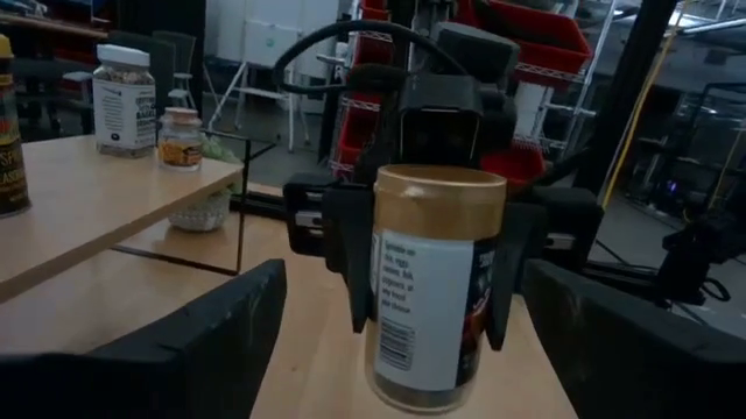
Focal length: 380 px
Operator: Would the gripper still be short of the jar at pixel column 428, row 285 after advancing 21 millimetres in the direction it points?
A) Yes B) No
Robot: A
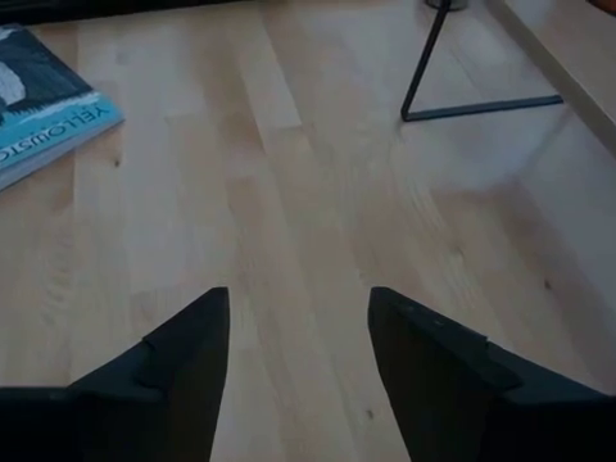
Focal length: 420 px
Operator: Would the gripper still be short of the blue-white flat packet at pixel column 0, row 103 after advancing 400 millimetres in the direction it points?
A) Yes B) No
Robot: B
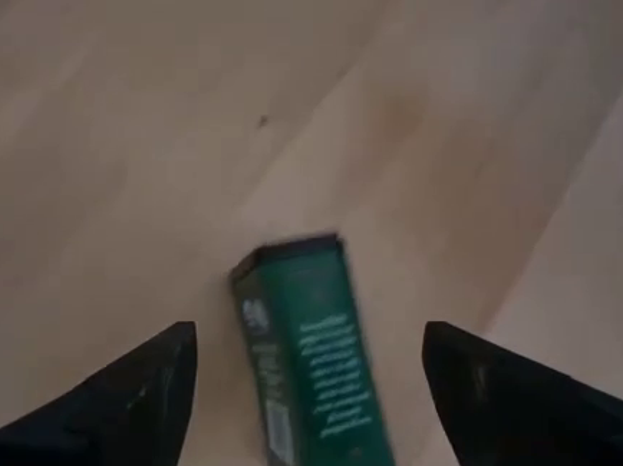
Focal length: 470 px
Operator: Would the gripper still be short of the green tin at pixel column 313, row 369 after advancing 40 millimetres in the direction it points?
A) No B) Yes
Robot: A
